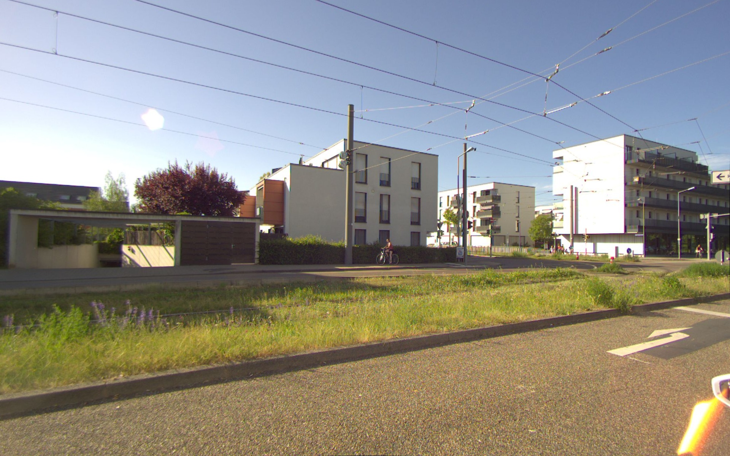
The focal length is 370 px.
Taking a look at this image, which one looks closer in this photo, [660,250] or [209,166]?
[209,166]

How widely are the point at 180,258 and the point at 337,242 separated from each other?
9.07 m

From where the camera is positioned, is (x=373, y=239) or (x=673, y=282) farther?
(x=373, y=239)

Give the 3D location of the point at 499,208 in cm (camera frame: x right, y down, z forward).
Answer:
(2640, -437, 7533)

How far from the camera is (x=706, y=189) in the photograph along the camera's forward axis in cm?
6055

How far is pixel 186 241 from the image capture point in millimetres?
19830

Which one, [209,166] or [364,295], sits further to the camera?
[209,166]

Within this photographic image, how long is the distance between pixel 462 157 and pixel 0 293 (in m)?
30.6

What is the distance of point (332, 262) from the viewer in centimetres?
2258

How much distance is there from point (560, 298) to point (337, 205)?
21822mm

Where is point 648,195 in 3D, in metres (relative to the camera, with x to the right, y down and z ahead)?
(41.73, -5.09, 55.56)

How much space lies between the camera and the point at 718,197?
6637cm

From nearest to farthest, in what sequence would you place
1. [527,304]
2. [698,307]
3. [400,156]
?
[527,304], [698,307], [400,156]

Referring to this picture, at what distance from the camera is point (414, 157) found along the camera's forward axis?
32308 mm

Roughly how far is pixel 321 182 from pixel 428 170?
34.4 feet

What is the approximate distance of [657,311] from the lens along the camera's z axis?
763cm

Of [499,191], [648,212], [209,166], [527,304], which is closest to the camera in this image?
[527,304]

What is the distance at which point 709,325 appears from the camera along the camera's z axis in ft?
21.6

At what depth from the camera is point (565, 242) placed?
200ft

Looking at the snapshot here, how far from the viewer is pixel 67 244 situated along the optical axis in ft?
82.6

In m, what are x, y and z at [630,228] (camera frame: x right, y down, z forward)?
(35.93, -0.29, 51.21)

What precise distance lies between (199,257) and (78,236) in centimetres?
1426

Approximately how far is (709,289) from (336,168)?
22368 mm
